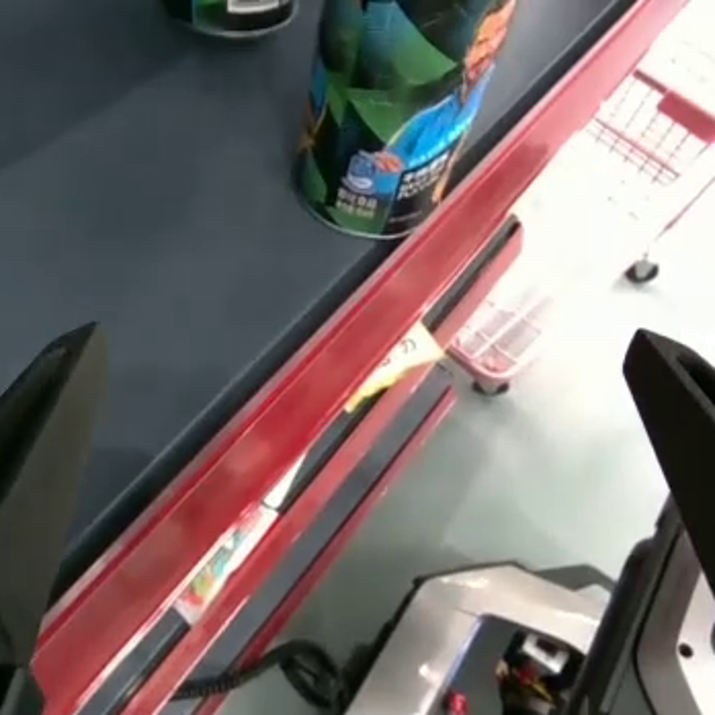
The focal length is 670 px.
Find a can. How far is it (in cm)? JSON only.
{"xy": [406, 50], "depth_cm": 21.2}
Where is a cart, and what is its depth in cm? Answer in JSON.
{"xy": [697, 101], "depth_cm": 70.2}
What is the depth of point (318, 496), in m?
0.68
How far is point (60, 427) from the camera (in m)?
0.10
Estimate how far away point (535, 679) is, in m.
0.99
